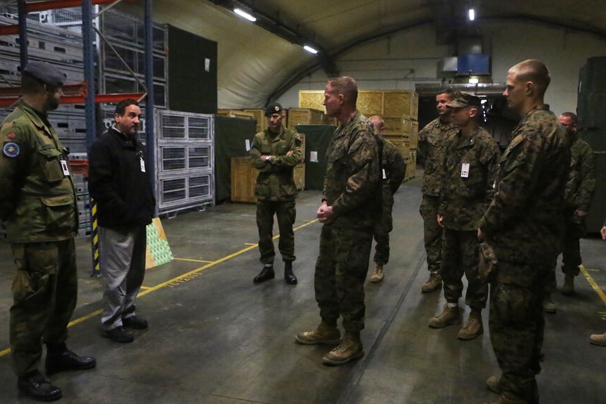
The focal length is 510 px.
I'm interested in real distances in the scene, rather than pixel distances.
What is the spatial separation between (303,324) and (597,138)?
6972 millimetres

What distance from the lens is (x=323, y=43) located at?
22233 mm

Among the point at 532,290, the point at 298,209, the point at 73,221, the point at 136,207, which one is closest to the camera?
the point at 532,290

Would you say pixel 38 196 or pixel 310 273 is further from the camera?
pixel 310 273

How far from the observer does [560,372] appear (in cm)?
351

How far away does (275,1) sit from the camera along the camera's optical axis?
53.9ft

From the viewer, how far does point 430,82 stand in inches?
890

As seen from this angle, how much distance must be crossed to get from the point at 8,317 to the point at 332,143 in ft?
10.7

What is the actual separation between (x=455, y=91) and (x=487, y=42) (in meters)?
19.6

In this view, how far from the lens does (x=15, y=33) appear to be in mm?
6609

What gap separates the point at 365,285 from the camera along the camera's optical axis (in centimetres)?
567

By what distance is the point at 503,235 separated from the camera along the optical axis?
111 inches

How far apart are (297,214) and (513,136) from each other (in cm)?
833

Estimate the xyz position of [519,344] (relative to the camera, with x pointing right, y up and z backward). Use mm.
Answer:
(1204, -789, -2778)

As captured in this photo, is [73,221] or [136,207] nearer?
[73,221]

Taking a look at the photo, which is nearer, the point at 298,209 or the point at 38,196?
the point at 38,196

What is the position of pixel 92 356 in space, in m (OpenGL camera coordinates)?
(-1.54, -1.13, -3.78)

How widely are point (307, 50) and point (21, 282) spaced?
2034 centimetres

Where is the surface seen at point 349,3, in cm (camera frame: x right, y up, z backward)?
(163, 696, -1810)

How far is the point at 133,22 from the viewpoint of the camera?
31.2 ft

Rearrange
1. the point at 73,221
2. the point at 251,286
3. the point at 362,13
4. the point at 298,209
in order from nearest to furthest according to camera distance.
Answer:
1. the point at 73,221
2. the point at 251,286
3. the point at 298,209
4. the point at 362,13

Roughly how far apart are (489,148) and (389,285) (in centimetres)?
221

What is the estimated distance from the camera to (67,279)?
336cm
